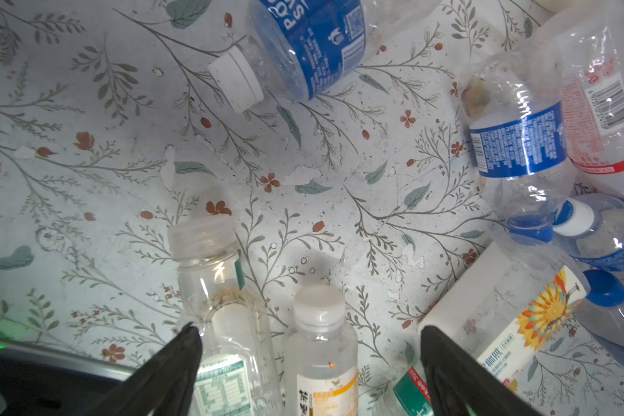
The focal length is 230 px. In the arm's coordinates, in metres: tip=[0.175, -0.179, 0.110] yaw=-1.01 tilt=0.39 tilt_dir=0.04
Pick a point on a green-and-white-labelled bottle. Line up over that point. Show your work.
Green-and-white-labelled bottle: at (223, 389)
Spot straight below the gripper: (285, 253)
Gap right in the picture ≈ -0.043 m
Gap up in the picture ≈ -0.056 m
Picture right, in the arm's axes = (cos(yaw), sin(yaw)) = (cos(-1.01), sin(-1.01)) = (0.532, -0.847)
Picture up, in the arm's axes = (-sin(yaw), cos(yaw)) = (0.847, 0.532)
Move = gap right · picture right + gap up · picture up = -0.043 · (0.532, -0.847) + (-0.056) · (0.847, 0.532) = (-0.070, 0.007) m
Target = tip + move = (0.175, -0.179) + (-0.070, 0.007) = (0.105, -0.172) m
Distance to move = √((-0.070)² + 0.007²) = 0.070 m
Lined up before the move (within 0.02 m)? 0.070 ≥ 0.02, so no
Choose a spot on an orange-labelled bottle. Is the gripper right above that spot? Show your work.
Orange-labelled bottle: at (324, 360)
Spot straight below the gripper: (285, 253)
Gap right in the picture ≈ 0.021 m
Gap up in the picture ≈ -0.055 m
Picture right, in the arm's axes = (cos(yaw), sin(yaw)) = (cos(-1.01), sin(-1.01)) = (0.532, -0.847)
Picture up, in the arm's axes = (-sin(yaw), cos(yaw)) = (0.847, 0.532)
Move = gap right · picture right + gap up · picture up = 0.021 · (0.532, -0.847) + (-0.055) · (0.847, 0.532) = (-0.035, -0.047) m
Target = tip + move = (0.175, -0.179) + (-0.035, -0.047) = (0.140, -0.226) m
Distance to move = √((-0.035)² + (-0.047)²) = 0.059 m
Lined up (within 0.02 m)? 0.059 ≥ 0.02, so no
